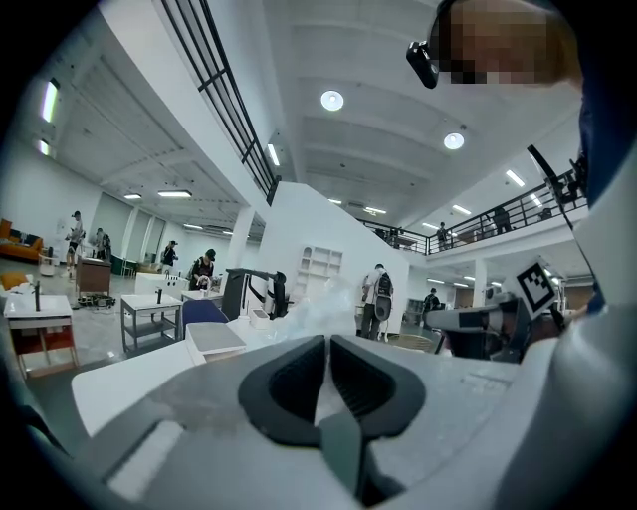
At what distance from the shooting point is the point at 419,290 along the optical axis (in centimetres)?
633.0

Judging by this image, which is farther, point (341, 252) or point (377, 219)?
point (377, 219)

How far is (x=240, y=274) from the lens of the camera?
2243 millimetres

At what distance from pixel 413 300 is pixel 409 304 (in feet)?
0.891

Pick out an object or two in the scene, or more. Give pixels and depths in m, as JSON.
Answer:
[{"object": "low block", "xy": [214, 338], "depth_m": 0.492}]

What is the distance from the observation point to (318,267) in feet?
11.565

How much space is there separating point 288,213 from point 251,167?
1.409 m

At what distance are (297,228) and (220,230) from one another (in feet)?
11.370

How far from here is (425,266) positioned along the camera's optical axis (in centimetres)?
539.5

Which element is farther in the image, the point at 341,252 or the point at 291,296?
the point at 341,252

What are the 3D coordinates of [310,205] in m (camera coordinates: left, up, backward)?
(0.328, 1.411, -3.742)

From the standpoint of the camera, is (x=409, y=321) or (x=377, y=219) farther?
(x=377, y=219)

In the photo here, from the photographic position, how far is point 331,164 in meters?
5.363

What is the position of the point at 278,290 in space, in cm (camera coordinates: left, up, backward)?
(67.5, -45.7, -220.3)

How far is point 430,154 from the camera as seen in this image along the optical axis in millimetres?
3675

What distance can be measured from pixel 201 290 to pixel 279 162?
5.561 m

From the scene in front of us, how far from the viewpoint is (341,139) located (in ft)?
13.719

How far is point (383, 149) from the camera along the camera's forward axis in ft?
13.617
